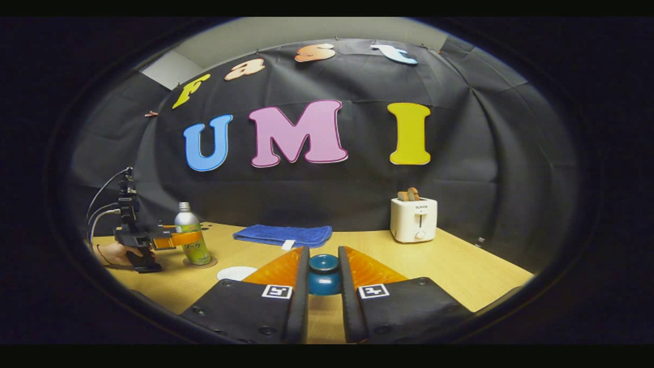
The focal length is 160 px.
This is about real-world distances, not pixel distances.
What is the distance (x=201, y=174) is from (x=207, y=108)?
1.344ft

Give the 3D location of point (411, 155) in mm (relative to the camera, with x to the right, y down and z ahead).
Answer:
(299, -119, 508)

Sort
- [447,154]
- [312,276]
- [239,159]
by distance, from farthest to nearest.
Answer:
[239,159]
[447,154]
[312,276]

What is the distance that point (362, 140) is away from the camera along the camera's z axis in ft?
1.731

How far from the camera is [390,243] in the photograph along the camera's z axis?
431 mm

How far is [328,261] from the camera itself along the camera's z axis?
11.9 centimetres

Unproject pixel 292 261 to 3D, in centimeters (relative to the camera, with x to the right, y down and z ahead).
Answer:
(-2.7, 6.7, 10.9)

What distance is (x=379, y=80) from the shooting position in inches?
18.35

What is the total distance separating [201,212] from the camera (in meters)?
0.672

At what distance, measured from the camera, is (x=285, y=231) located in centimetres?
58.2

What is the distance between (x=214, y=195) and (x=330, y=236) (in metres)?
0.594

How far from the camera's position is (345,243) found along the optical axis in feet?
1.578

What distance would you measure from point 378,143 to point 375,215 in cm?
29.7

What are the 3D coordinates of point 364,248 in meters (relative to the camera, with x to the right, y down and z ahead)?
(0.109, 0.207, 0.421)

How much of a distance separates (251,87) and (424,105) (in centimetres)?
72.6

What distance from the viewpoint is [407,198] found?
44.9 cm

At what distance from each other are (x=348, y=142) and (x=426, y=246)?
0.454 m

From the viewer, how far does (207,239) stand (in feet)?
1.443

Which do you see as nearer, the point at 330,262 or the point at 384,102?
the point at 330,262

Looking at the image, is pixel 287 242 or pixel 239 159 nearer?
pixel 287 242

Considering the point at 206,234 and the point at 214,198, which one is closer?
the point at 206,234

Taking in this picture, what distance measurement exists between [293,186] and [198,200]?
0.588 m

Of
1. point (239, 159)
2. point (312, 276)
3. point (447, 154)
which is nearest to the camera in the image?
point (312, 276)
